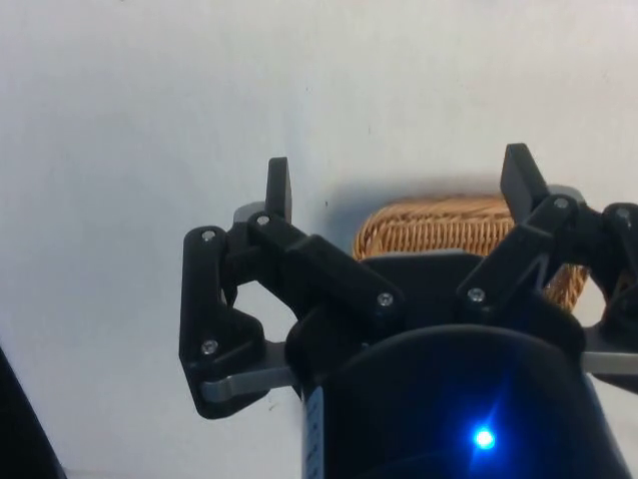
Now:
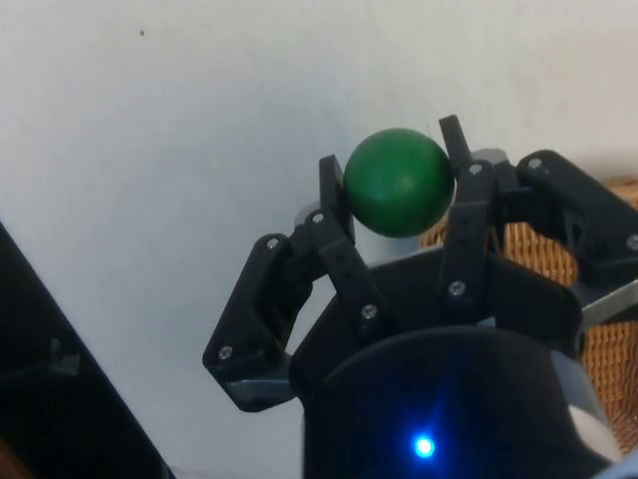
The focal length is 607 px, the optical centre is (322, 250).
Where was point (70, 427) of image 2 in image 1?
out of view
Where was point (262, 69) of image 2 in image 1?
[234, 58]
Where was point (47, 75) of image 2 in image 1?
[9, 27]
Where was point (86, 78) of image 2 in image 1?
[51, 37]
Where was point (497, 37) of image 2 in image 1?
[439, 66]
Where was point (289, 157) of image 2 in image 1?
[243, 143]
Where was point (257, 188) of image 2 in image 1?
[206, 168]
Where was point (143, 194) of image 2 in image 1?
[86, 161]
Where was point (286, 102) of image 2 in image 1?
[250, 92]
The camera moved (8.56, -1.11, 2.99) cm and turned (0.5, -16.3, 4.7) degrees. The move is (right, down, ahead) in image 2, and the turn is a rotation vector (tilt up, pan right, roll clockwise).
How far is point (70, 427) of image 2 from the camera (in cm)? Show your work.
Same point in image 1: out of view, so can't triangulate
Depth: about 179.0 cm
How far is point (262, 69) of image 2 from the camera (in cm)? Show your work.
Same point in image 1: (234, 58)
Lens distortion: small
With the camera's turn undone = (234, 58) rotated by (-0.5, 16.3, -4.7) degrees = (392, 65)
Parallax in x = 392 - 262 = 130 px
Pixels from centre = 392 - 322 = 70 px
Depth = (focal length * move right - pixels from centre * move ahead) / parallax = (607 * 8.56 - 70 * 2.99) / 130 = (5195.92 - 209.3) / 130 = 4986.62 / 130 = 38.4 cm
